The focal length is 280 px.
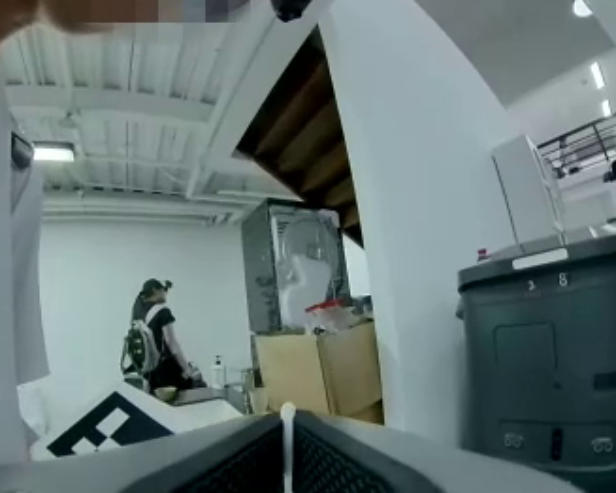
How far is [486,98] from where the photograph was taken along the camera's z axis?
2435 millimetres

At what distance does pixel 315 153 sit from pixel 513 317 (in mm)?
2112

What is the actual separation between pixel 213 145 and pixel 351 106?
150.6cm

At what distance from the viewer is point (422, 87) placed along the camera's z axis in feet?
4.965

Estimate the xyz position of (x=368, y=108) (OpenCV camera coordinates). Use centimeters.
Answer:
(24.5, -56.4, 111.0)

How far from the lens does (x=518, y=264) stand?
0.610 m

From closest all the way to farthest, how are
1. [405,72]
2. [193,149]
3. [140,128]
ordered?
[405,72]
[140,128]
[193,149]

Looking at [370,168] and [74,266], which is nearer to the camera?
[370,168]

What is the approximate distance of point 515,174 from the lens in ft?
5.554

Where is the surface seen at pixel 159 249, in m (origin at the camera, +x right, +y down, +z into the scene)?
(-1.861, 0.009, 3.331)

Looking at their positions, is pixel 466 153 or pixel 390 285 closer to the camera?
pixel 390 285

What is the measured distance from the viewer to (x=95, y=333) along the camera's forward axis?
2.648 metres

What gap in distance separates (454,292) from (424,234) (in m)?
0.274

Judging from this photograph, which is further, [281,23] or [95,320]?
[95,320]

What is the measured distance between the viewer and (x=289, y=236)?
1.830 metres

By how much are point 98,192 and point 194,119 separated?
179.8 cm

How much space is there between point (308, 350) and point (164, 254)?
9.942 feet

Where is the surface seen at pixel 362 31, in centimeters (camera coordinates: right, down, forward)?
(29.6, -115.7, 135.3)

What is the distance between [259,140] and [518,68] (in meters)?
4.233

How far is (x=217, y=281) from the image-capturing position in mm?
3568

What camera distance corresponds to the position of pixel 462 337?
40.99 inches

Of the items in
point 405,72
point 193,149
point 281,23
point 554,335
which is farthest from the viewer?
point 193,149

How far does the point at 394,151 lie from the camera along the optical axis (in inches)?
43.96
